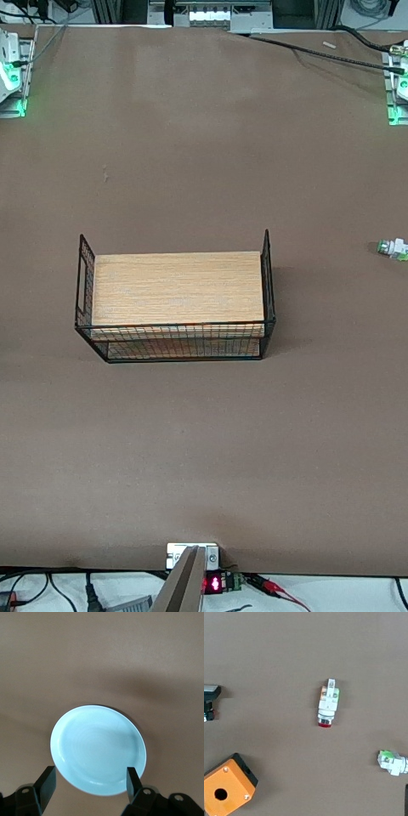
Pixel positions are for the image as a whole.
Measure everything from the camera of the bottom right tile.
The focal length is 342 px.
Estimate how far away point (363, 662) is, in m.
0.604
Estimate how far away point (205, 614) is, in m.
0.590
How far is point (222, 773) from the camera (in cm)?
55.8
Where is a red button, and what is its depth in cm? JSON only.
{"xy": [327, 703], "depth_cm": 57.6}
